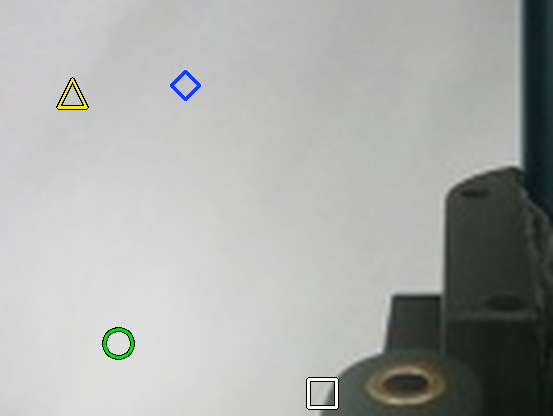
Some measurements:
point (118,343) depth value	232 millimeters
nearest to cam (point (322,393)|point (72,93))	Point (322,393)
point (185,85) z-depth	287 millimeters
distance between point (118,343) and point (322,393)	52 millimeters
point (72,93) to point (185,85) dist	32 millimeters
